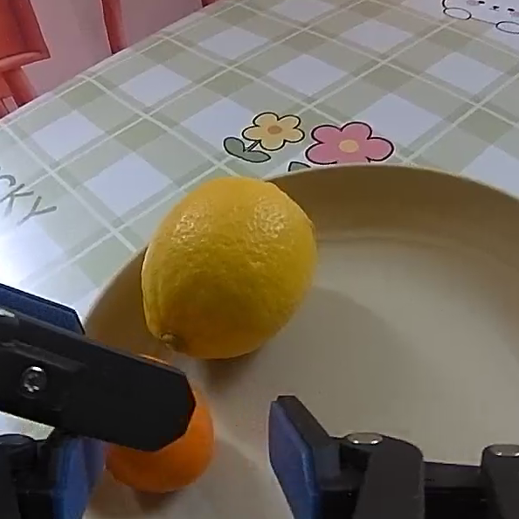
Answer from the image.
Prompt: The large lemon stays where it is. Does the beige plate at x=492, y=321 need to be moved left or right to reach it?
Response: left

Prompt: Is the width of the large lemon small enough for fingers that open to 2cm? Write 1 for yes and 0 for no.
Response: 0

